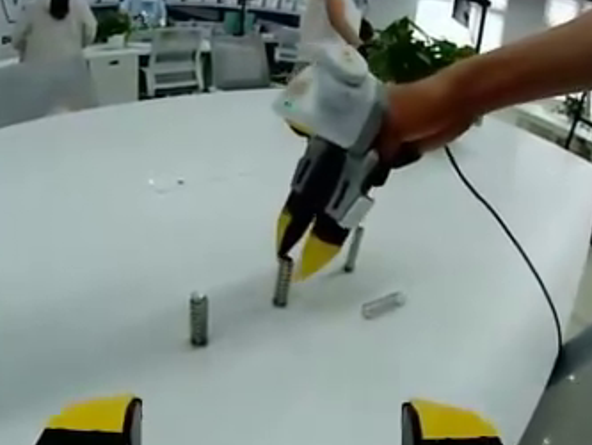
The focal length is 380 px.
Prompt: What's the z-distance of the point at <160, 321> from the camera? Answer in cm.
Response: 33.6 cm

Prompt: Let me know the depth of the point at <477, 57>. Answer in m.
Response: 0.273 m

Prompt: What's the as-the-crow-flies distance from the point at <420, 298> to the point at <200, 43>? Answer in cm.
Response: 313.9 cm

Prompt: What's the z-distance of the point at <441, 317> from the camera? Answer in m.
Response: 0.393 m

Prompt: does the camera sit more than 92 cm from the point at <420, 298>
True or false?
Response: False

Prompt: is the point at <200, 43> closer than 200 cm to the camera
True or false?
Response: False

